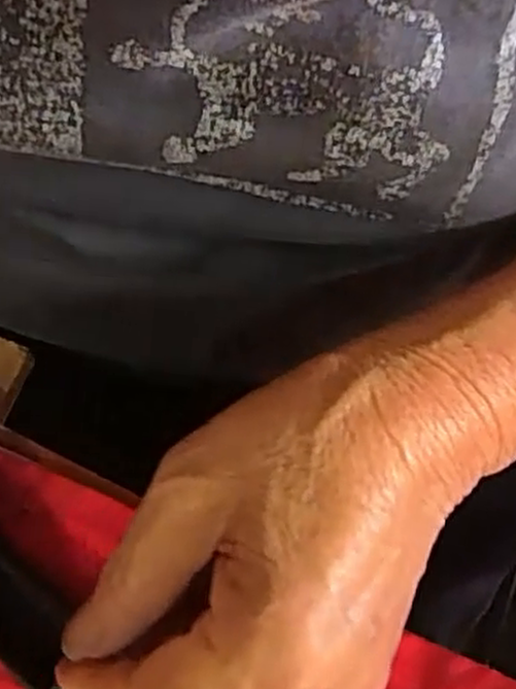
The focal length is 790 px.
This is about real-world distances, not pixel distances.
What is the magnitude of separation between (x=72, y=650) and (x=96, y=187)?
0.13 meters

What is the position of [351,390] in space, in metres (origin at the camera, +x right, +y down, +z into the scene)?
(0.023, 0.012, 0.199)

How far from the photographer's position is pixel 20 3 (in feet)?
0.57

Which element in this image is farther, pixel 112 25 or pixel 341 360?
pixel 341 360

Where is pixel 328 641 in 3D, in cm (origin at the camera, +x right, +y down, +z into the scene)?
(1.6, 6.8, 17.8)

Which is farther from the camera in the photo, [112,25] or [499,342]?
[499,342]

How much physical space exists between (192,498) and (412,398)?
6.1 cm

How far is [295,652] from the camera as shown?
6.81 inches

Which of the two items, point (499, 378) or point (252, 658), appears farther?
point (499, 378)

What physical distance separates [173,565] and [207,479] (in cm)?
2.7

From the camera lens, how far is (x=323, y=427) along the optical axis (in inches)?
7.68

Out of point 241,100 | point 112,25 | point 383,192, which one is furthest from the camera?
point 383,192

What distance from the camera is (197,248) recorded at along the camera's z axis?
0.25m

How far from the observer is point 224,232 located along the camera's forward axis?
9.64 inches

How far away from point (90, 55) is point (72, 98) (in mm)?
19

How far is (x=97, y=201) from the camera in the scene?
23.9 centimetres

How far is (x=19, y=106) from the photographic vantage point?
0.20 meters

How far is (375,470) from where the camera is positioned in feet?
0.63

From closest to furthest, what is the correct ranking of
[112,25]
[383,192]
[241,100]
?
[112,25]
[241,100]
[383,192]

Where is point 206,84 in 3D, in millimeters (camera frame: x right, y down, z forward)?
(-13, -62, 192)

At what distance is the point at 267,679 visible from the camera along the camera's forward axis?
17.4 cm

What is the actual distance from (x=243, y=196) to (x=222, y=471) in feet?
0.27

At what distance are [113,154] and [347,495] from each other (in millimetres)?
107
